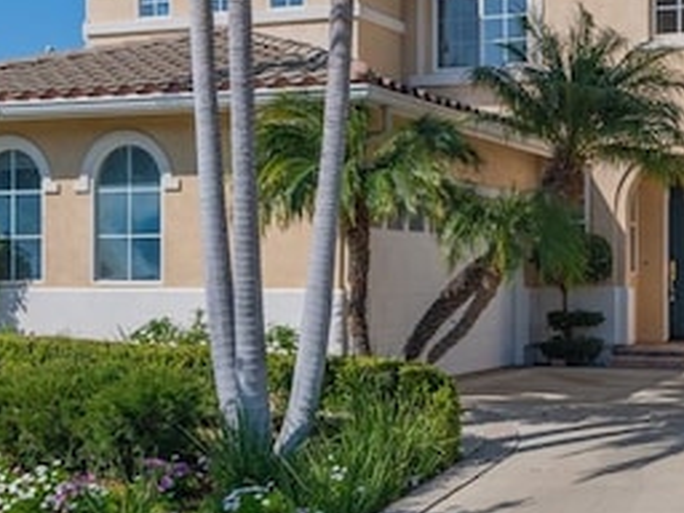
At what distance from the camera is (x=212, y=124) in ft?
36.5

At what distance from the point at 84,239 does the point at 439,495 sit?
25.8 feet

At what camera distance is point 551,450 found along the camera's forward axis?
1254cm

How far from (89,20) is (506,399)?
1098 cm

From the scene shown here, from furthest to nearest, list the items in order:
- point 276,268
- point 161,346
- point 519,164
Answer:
point 519,164
point 276,268
point 161,346

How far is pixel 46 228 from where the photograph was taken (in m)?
17.8

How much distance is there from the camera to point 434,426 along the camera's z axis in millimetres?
11719

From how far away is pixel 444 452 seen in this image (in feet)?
38.8

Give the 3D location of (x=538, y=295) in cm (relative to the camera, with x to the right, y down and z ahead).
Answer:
(304, 60, 2109)

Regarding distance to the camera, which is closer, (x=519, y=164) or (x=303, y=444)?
(x=303, y=444)

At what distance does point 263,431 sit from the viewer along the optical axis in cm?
1123

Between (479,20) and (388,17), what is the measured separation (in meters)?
1.47

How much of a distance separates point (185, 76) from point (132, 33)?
6454 millimetres

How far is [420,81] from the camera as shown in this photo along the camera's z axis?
21.9 metres

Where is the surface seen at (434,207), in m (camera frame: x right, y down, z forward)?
(0.90, -0.48, 13.38)

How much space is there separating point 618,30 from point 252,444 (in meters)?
11.5

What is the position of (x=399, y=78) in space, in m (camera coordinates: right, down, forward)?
(0.93, -2.88, 22.15)

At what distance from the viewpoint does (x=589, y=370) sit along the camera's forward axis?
64.6 feet

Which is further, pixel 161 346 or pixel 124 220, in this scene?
pixel 124 220

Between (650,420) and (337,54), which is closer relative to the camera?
(337,54)

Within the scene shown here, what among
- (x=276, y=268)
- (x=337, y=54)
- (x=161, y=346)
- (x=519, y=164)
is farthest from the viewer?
(x=519, y=164)

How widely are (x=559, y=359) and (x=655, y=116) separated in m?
5.71

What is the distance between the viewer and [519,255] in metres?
13.7
